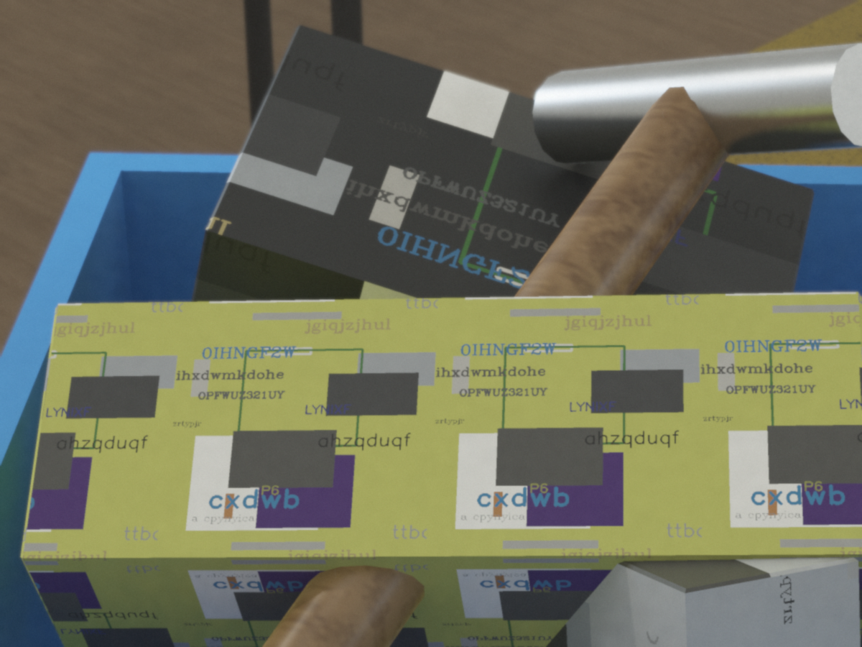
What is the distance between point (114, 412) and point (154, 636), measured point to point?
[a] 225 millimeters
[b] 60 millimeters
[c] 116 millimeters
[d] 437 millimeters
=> b
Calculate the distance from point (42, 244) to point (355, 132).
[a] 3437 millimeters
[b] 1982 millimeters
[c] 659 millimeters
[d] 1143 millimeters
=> b
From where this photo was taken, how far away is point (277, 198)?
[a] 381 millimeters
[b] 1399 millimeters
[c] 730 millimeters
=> c
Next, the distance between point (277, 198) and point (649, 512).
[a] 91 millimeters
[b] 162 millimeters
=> b
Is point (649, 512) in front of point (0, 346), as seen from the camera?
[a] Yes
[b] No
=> a
